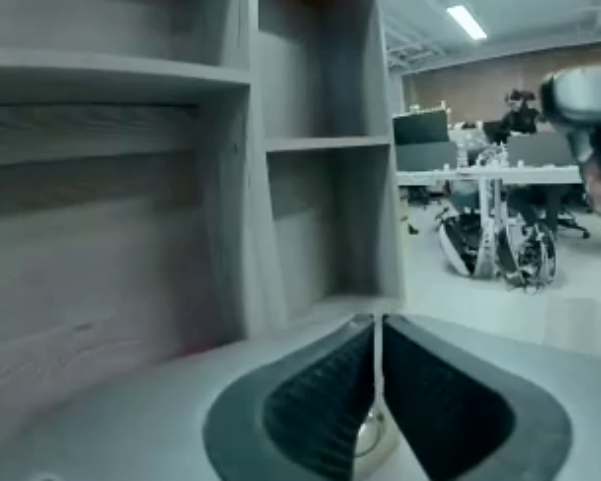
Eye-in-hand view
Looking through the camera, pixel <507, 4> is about 239.8 cm away.
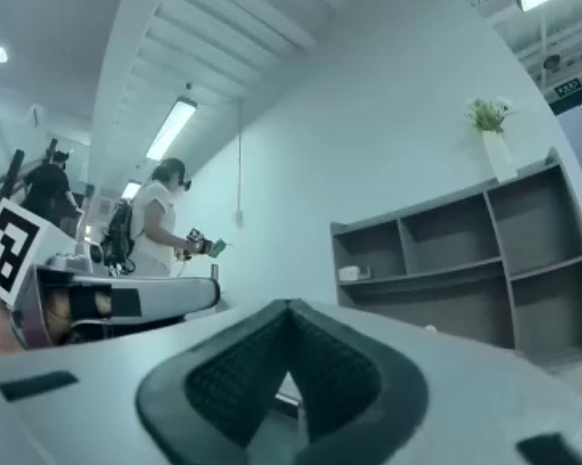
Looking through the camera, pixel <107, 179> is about 369.1 cm away.
